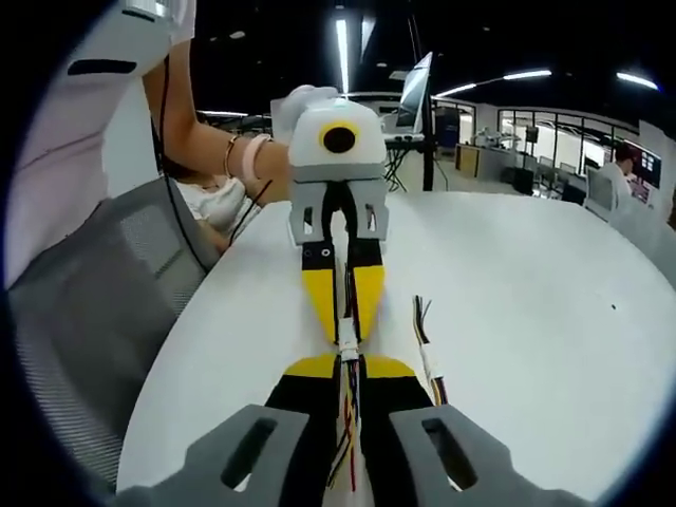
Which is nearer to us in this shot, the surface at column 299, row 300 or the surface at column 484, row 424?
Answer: the surface at column 484, row 424
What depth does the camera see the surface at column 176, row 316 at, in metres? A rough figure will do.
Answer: ~0.22 m
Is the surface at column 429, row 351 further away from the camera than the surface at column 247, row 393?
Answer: yes
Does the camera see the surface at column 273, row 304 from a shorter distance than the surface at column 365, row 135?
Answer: no
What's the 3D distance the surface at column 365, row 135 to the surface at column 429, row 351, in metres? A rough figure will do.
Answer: ~0.17 m
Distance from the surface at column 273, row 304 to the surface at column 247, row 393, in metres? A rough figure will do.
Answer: ~0.11 m
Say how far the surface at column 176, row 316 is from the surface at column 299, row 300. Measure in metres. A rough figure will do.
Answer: ~0.17 m
